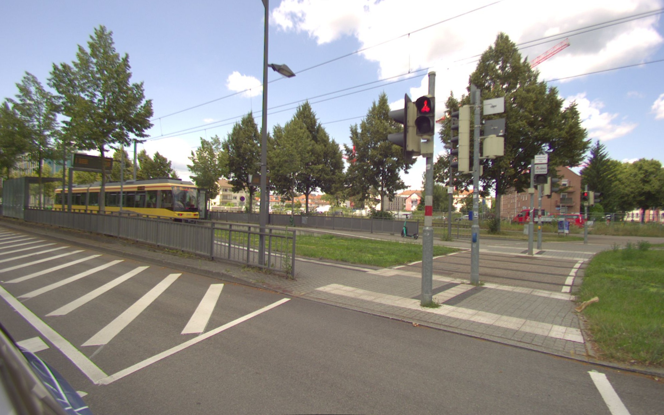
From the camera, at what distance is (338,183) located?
34.5 m

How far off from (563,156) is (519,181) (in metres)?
4.57

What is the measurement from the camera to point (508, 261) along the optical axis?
35.0 ft

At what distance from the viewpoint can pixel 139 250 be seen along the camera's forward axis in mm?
10350

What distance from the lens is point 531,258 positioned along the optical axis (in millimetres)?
11754

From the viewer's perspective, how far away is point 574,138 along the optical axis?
22120mm

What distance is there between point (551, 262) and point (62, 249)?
16.2 metres

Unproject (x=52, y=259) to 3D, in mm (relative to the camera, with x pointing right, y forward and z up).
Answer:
(-7731, 9735, -1451)

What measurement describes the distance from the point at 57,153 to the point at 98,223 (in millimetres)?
10595

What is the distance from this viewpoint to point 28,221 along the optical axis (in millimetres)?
20408

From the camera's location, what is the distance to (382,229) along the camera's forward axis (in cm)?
1969

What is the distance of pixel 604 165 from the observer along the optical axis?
77168 millimetres

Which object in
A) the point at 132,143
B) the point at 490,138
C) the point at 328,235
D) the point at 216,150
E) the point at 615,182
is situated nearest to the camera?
the point at 490,138

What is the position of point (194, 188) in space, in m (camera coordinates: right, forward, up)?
(-9.71, 25.21, 1.25)

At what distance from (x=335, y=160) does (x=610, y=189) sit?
7250 cm

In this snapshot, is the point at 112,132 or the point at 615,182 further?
the point at 615,182

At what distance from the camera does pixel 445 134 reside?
91.4 ft

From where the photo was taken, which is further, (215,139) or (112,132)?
(215,139)

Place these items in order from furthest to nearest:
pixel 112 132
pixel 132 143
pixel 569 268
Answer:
pixel 132 143
pixel 112 132
pixel 569 268

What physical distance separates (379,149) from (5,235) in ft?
83.8

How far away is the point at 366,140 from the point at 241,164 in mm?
18953

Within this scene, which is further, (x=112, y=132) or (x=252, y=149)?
(x=252, y=149)

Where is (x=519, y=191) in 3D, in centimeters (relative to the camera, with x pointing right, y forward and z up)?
(1588, 2845, 116)
